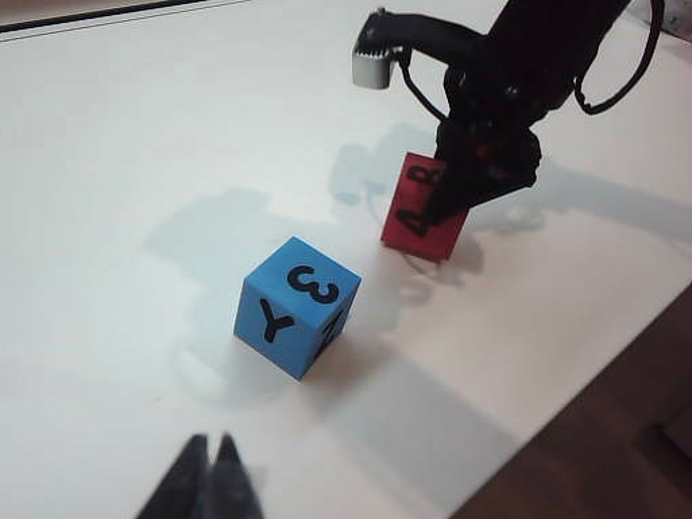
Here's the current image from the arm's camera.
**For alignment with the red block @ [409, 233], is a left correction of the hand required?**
no

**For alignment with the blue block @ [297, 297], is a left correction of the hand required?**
no

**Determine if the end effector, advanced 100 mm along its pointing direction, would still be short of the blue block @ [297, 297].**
yes

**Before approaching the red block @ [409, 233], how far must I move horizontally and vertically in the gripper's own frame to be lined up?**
10.6 cm right; 14.8 cm down

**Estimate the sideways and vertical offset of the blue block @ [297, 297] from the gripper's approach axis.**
2.1 cm right; 12.3 cm down

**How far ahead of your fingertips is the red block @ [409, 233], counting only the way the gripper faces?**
about 31.7 cm

